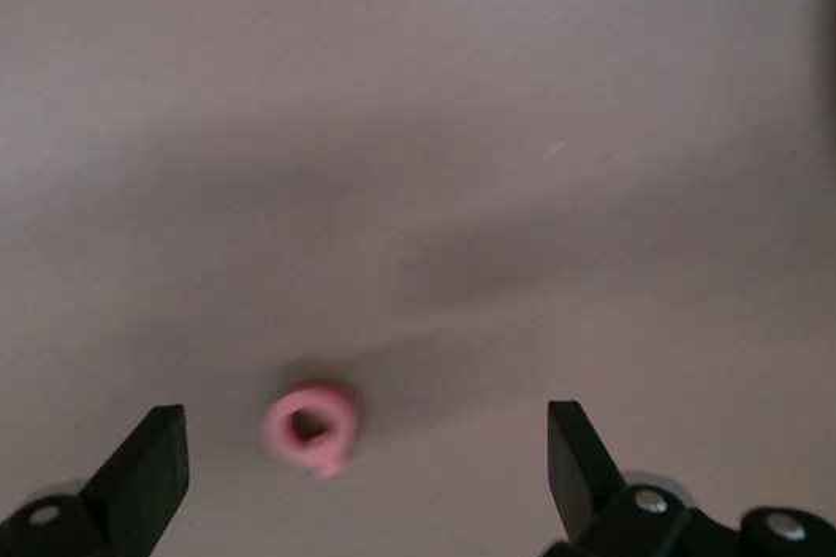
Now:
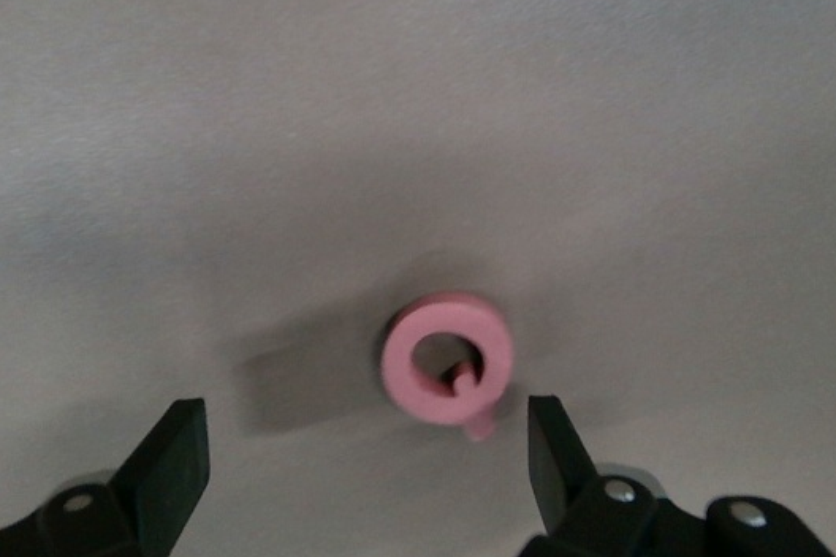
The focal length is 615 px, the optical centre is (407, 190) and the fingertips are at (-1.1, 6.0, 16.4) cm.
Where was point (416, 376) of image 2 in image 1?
[287, 434]
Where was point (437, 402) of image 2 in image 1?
[299, 452]
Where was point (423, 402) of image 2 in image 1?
[290, 452]
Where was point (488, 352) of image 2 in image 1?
[335, 422]
